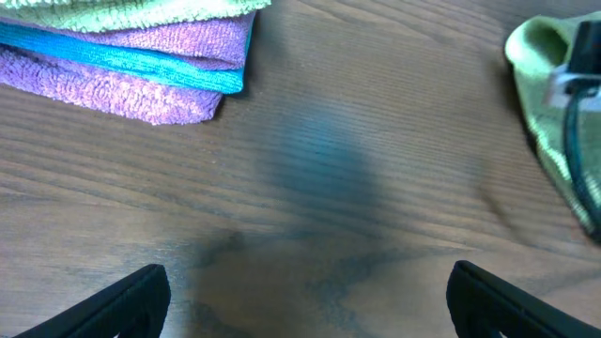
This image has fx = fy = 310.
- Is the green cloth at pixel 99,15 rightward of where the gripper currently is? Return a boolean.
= False
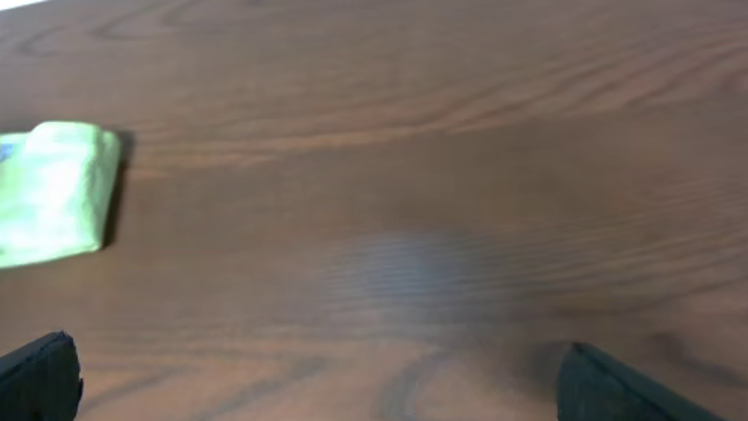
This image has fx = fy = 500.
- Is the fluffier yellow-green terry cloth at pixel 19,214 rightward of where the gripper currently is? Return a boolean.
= False
